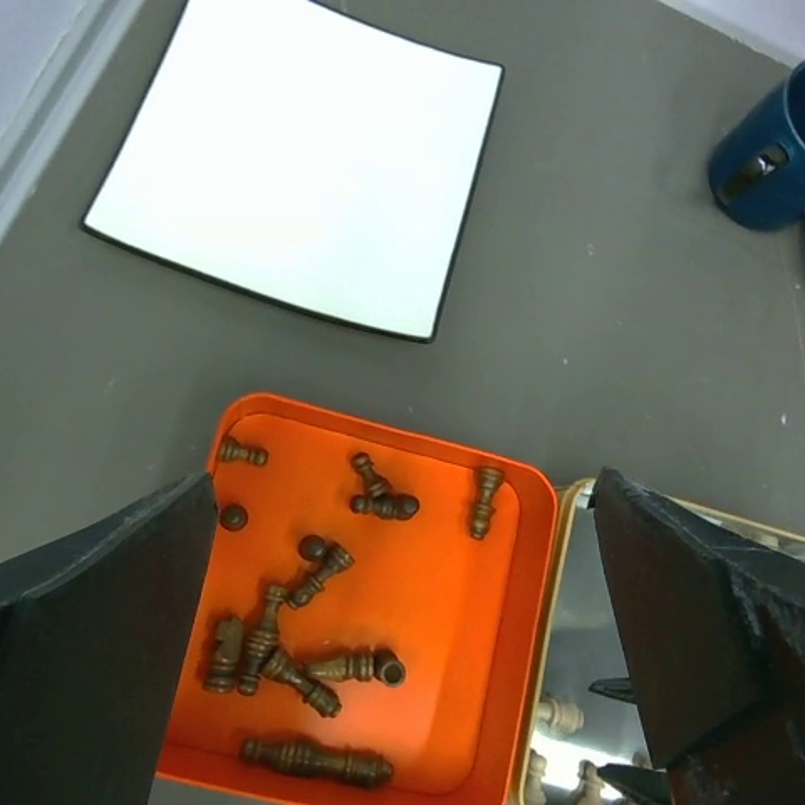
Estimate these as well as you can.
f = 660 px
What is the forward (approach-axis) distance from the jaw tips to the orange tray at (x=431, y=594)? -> 8.0 cm or so.
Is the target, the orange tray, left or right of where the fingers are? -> Right for the orange tray.
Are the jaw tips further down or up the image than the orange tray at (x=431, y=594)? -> In the image, the jaw tips appear further up.
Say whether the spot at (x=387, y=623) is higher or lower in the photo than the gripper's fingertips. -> The spot at (x=387, y=623) is lower in the photo.
